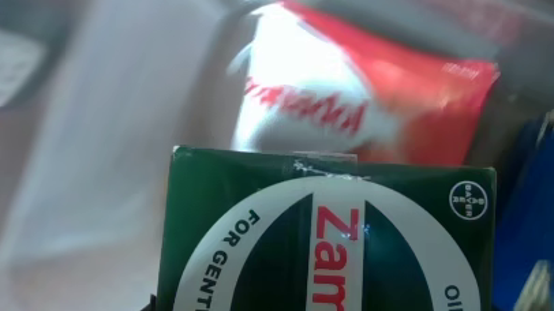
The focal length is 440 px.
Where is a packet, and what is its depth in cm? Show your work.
Location: (322, 304)
Opposite edges: (158, 283), (489, 307)
Size in the image = sqrt((489 - 158)^2 + (307 - 283)^2) = 332 px
Real size ≈ 5.8 cm
Distance from the camera = focal length * real size / size in the image = 440 * 5.8 / 332 = 7.7 cm
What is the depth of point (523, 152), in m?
0.14
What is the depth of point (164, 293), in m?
0.08
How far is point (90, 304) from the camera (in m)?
0.18
